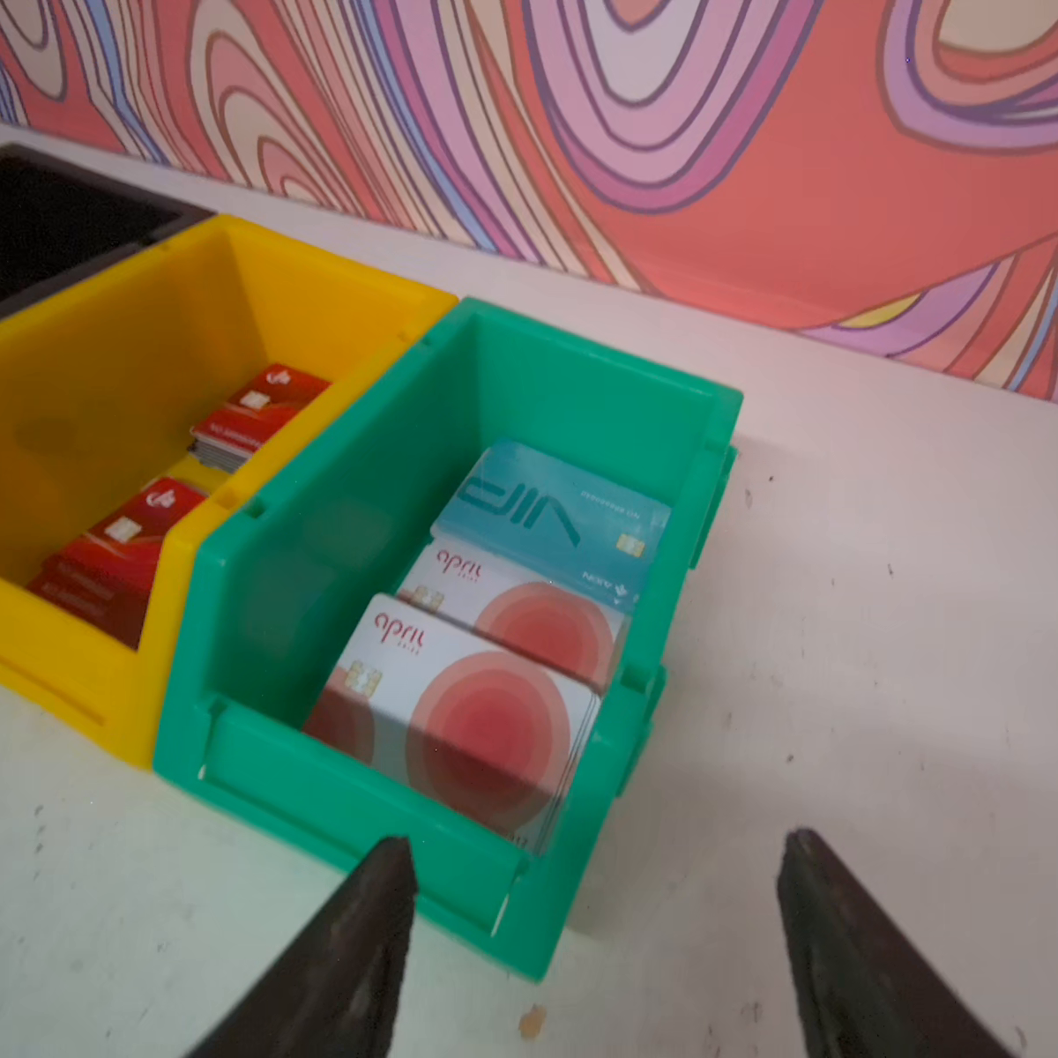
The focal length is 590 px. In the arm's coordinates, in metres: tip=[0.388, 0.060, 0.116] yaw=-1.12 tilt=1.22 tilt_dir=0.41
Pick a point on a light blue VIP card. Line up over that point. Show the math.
Light blue VIP card: pixel (541, 512)
Where the gripper would land: (562, 952)
Gap right in the image ≈ -0.013 m
Gap up in the image ≈ 0.146 m
Image right, in the arm's axes = (cos(yaw), sin(yaw)) = (cos(-1.12), sin(-1.12)) = (0.436, -0.900)
Image up, in the arm's axes = (-sin(yaw), cos(yaw)) = (0.900, 0.436)
Move = gap right × image right + gap up × image up = -0.013 × (0.436, -0.900) + 0.146 × (0.900, 0.436) = (0.126, 0.075) m
Target = tip + move = (0.388, 0.060) + (0.126, 0.075) = (0.514, 0.135) m
Distance to move = √(0.126² + 0.075²) = 0.147 m
Already lined up (within 0.02 m)? 0.147 ≥ 0.02, so no
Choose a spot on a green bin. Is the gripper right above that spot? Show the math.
Green bin: pixel (324, 541)
Where the gripper would land: (562, 952)
Gap right in the image ≈ -0.079 m
Gap up in the image ≈ 0.098 m
Image right, in the arm's axes = (cos(yaw), sin(yaw)) = (cos(-1.12), sin(-1.12)) = (0.436, -0.900)
Image up, in the arm's axes = (-sin(yaw), cos(yaw)) = (0.900, 0.436)
Move = gap right × image right + gap up × image up = -0.079 × (0.436, -0.900) + 0.098 × (0.900, 0.436) = (0.054, 0.114) m
Target = tip + move = (0.388, 0.060) + (0.054, 0.114) = (0.442, 0.174) m
Distance to move = √(0.054² + 0.114²) = 0.126 m
Lined up (within 0.02 m)? 0.126 ≥ 0.02, so no
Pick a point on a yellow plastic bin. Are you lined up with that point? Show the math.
Yellow plastic bin: pixel (25, 428)
Where the gripper would land: (562, 952)
Gap right in the image ≈ -0.193 m
Gap up in the image ≈ 0.139 m
Image right, in the arm's axes = (cos(yaw), sin(yaw)) = (cos(-1.12), sin(-1.12)) = (0.436, -0.900)
Image up, in the arm's axes = (-sin(yaw), cos(yaw)) = (0.900, 0.436)
Move = gap right × image right + gap up × image up = -0.193 × (0.436, -0.900) + 0.139 × (0.900, 0.436) = (0.041, 0.234) m
Target = tip + move = (0.388, 0.060) + (0.041, 0.234) = (0.429, 0.294) m
Distance to move = √(0.041² + 0.234²) = 0.238 m
Lined up (within 0.02 m)? 0.238 ≥ 0.02, so no
